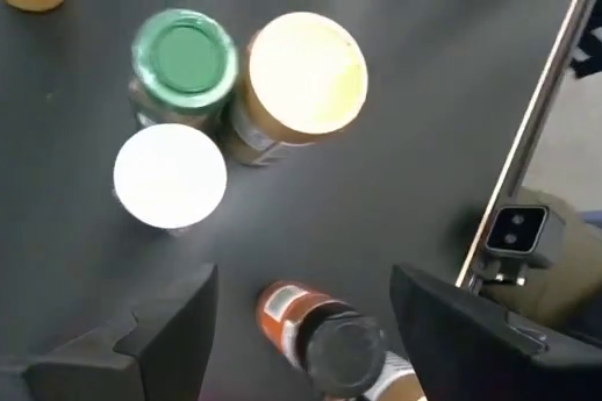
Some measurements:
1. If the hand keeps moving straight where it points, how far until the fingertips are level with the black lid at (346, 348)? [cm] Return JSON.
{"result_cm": 5.4}
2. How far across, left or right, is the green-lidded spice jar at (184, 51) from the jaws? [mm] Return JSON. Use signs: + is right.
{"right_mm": -48}
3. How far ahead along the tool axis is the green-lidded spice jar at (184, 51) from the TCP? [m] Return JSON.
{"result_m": 0.080}
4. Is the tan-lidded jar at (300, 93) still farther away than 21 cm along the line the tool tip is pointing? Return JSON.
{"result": false}
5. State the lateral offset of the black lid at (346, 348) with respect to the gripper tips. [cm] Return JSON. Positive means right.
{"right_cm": 2.7}
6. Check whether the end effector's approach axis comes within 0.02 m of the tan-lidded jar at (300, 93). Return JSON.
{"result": false}
